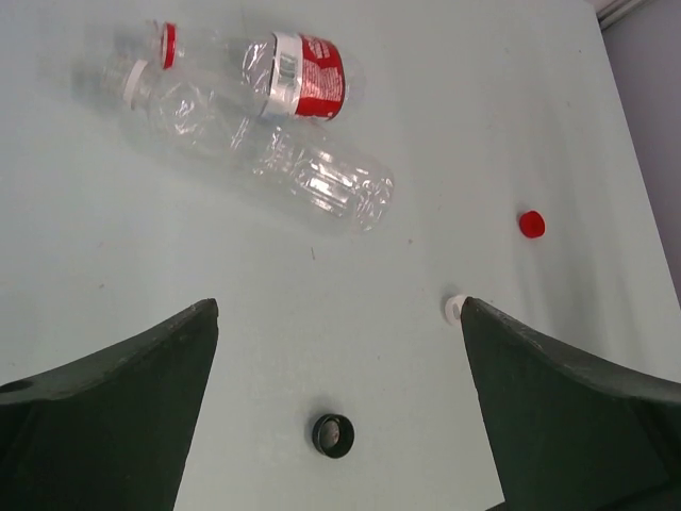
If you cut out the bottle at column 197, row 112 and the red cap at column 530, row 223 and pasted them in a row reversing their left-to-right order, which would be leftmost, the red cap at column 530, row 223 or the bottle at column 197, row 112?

the red cap

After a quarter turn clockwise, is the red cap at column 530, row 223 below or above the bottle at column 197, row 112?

below

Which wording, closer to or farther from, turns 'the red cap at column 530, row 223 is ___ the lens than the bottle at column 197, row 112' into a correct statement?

farther from

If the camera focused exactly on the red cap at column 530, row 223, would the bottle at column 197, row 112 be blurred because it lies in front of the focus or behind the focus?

in front of the focus

